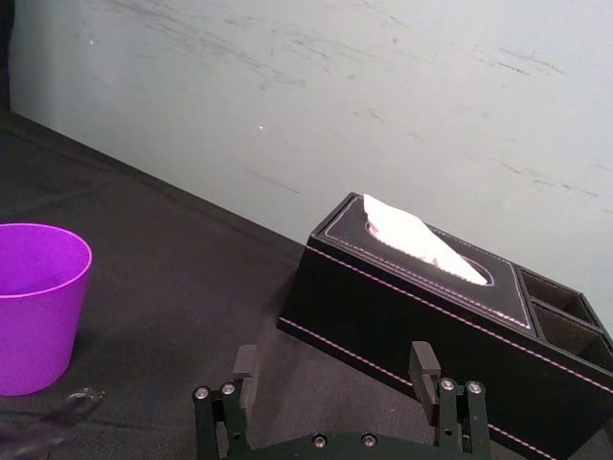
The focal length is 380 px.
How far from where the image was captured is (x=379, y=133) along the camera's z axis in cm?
62.9

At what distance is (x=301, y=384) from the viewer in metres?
0.28

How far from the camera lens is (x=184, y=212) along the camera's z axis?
43.6cm

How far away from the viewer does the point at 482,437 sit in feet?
0.43

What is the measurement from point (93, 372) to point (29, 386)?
1.33 inches

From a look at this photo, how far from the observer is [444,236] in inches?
14.00

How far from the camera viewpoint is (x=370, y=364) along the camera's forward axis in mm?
306

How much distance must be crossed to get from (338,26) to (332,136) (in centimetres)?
17.1

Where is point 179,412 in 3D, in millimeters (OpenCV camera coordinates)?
(-81, 109, 232)

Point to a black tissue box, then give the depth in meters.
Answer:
(431,307), 0.270 meters

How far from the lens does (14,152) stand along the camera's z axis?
16.96 inches

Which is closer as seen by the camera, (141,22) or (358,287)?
(358,287)

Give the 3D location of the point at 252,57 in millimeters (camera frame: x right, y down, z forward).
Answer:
(-101, -310, 654)

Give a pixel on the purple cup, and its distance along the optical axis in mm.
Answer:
[38,307], 178 mm

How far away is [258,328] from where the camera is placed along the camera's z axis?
31.6cm

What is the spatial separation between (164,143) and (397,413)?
696mm

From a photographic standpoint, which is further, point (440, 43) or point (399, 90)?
point (399, 90)

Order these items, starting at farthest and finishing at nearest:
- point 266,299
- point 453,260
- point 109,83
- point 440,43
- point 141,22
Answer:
point 109,83
point 141,22
point 440,43
point 266,299
point 453,260

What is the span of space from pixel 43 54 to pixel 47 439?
887 millimetres
